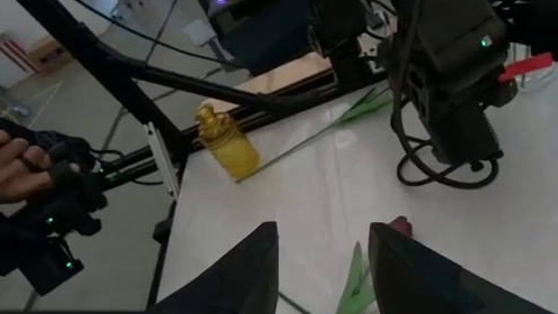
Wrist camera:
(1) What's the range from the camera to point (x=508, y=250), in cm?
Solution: I'd say 35.3 centimetres.
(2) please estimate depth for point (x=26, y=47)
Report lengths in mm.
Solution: Looks like 4562 millimetres.
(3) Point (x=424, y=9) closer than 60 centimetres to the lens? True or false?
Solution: true
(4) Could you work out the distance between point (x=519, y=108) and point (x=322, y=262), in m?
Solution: I get 0.319 metres.
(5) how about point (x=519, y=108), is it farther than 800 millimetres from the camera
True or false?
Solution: false
